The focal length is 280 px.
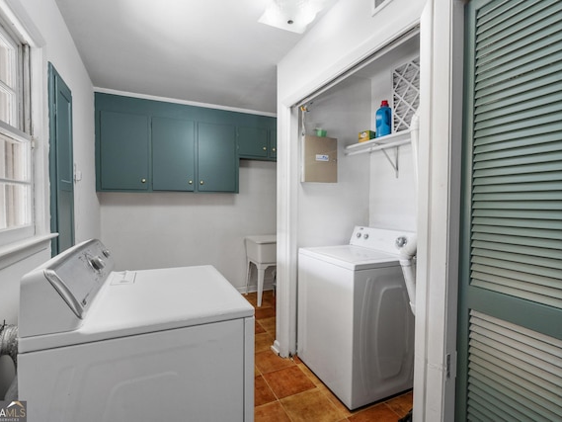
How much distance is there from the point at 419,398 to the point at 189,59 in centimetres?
263

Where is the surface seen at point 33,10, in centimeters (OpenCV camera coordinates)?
(-115, -93, 127)

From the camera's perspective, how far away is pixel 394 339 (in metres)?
1.75

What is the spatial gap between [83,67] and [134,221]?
5.31 ft

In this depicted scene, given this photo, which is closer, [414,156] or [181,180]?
[414,156]

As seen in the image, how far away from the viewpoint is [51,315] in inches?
28.5

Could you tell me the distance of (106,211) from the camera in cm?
311

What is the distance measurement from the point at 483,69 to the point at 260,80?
6.88 ft

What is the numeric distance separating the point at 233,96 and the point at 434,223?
263cm

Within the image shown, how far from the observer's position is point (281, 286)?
7.48 ft

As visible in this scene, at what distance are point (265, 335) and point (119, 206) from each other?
2.18m

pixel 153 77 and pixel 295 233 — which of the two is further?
pixel 153 77

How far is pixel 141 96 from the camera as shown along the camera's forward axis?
2.99 metres

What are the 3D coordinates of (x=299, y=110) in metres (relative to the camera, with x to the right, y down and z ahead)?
(0.15, -0.80, 2.19)

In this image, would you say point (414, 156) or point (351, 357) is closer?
point (414, 156)

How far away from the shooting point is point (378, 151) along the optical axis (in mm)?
2264

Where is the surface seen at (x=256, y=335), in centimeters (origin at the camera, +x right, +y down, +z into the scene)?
(-24, 119, 263)

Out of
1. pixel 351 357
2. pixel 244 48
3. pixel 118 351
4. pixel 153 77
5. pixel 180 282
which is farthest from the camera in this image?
pixel 153 77

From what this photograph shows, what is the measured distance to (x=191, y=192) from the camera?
129 inches

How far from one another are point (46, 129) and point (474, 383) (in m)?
2.17

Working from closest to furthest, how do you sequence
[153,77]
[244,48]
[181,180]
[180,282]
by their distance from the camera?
1. [180,282]
2. [244,48]
3. [153,77]
4. [181,180]

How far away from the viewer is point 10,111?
4.17 feet

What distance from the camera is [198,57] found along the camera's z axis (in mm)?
2217
